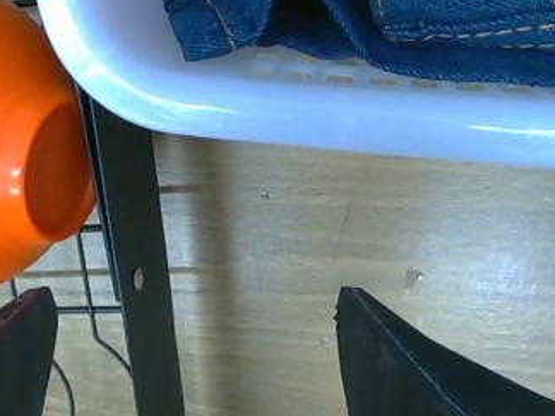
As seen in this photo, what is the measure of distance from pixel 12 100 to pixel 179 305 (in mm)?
134

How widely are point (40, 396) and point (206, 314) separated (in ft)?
0.543

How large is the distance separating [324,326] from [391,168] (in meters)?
0.073

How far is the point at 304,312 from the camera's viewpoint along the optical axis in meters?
0.288

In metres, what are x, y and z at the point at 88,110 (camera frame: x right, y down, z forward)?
(-0.059, -0.031, 0.206)

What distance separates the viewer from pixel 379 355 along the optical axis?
0.111 m

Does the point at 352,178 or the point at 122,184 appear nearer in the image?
the point at 122,184

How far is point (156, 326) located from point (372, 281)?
0.297 ft

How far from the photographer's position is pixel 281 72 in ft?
0.553

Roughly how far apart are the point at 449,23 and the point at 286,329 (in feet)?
0.542

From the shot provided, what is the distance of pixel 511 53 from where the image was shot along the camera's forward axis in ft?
0.536

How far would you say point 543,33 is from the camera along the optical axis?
156mm

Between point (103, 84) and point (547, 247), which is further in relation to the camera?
point (547, 247)

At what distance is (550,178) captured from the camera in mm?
256

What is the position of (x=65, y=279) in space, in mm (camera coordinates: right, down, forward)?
(-98, 33, 303)

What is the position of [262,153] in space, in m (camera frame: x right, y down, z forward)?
(-0.006, -0.022, 0.271)

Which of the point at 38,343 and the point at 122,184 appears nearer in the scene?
the point at 38,343

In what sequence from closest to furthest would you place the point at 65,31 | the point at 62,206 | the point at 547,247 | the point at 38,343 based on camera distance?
the point at 38,343 → the point at 65,31 → the point at 62,206 → the point at 547,247

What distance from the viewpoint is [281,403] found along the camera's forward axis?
0.990 feet

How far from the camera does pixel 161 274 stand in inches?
9.84

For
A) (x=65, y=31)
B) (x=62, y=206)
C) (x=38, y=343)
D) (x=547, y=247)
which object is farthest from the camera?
(x=547, y=247)

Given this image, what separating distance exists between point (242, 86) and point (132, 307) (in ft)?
0.332

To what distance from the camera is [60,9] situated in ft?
0.526
